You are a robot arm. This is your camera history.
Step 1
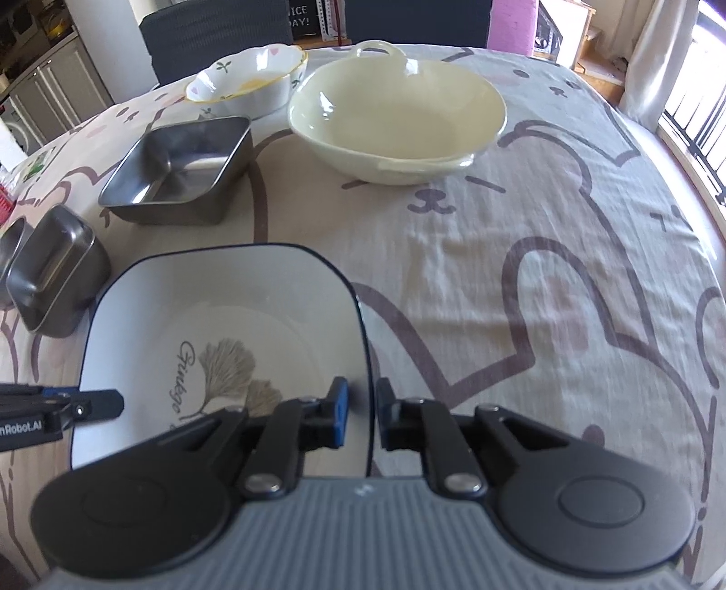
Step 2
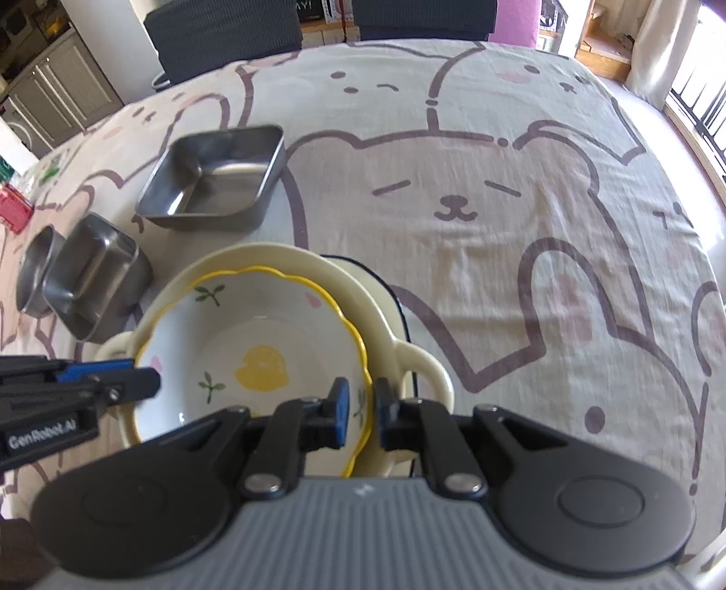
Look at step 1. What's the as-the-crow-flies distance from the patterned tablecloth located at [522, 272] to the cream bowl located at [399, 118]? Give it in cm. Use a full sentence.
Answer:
The distance from the patterned tablecloth located at [522, 272] to the cream bowl located at [399, 118] is 19 cm.
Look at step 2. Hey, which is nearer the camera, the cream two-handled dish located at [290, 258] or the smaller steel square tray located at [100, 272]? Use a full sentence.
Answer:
In the depth comparison of the cream two-handled dish located at [290, 258] and the smaller steel square tray located at [100, 272], the closer one is the cream two-handled dish.
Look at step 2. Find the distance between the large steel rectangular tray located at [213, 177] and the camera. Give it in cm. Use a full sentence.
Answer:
Relative to the camera, the large steel rectangular tray located at [213, 177] sits at a depth of 31 cm.
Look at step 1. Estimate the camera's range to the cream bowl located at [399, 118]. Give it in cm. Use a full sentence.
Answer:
The picture puts the cream bowl located at [399, 118] at a depth of 29 cm.
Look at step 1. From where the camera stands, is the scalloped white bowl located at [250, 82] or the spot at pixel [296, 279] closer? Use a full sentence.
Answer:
Looking at the scalloped white bowl located at [250, 82] and the spot at pixel [296, 279], the camera sits closer to the spot at pixel [296, 279].
